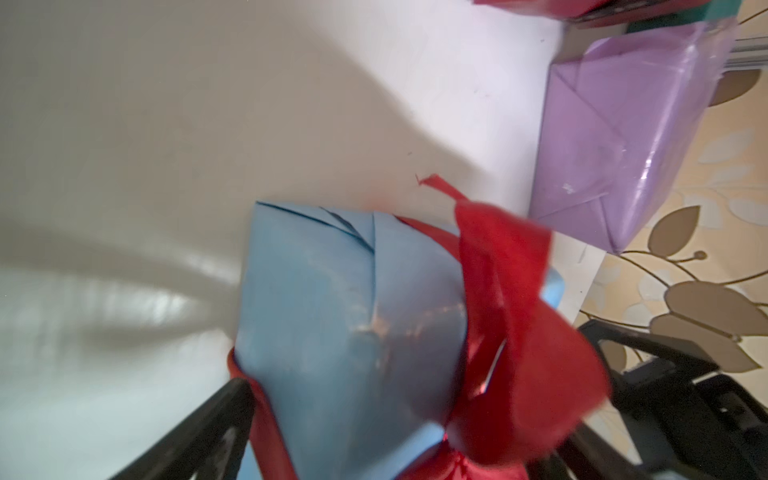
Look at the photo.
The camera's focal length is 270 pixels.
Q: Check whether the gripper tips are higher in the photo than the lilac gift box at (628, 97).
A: No.
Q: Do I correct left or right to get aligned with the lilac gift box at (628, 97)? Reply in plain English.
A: Compared with the jaws, the lilac gift box at (628, 97) is off to the right.
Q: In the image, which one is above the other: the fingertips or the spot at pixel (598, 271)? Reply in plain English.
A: In the image, the spot at pixel (598, 271) is above the fingertips.
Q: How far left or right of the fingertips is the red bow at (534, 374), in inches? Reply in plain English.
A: I need to move sideways to line up with the red bow at (534, 374), and the move is 1.6 inches to the right.
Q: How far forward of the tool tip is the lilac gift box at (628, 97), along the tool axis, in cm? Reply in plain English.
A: The forward offset of the lilac gift box at (628, 97) from the gripper's fingertips along the tool axis is 13.0 centimeters.
